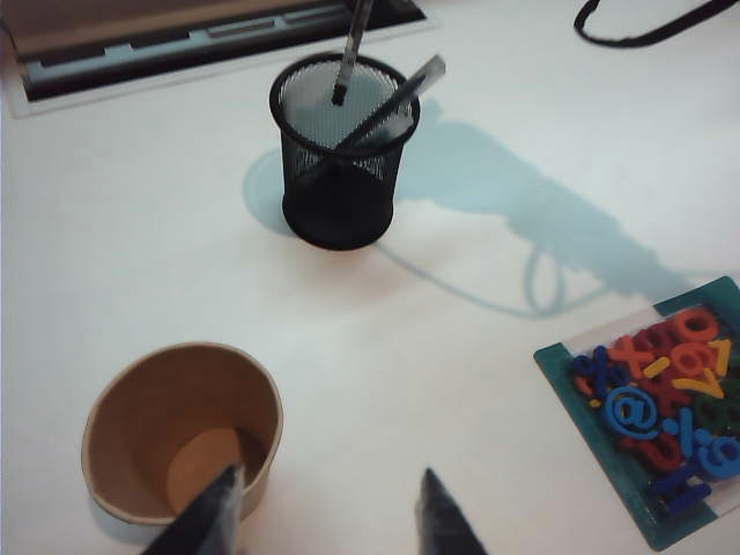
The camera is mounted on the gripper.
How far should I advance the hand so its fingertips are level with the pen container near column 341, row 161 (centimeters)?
Around 23.0 cm.
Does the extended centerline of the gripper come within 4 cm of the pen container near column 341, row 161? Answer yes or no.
Yes.
